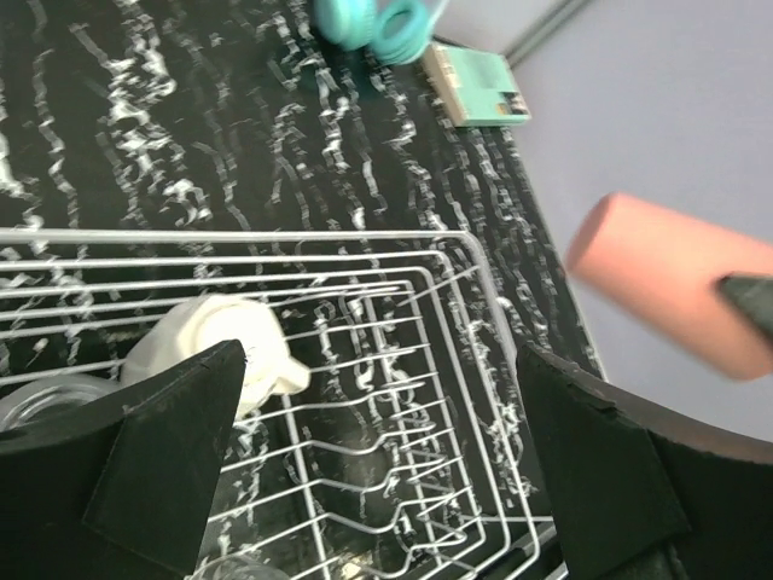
Q1. If you had to point to where the pink cup isn't, would you point left or right of centre?
A1. left

Q2. If a caption for this image read 'the cream handled mug is on the left, the pink cup is on the right', would the caption contain an error?
A2. no

Q3. If you read the photo like a line of English text, does the cream handled mug come after or before the middle?
A3. before

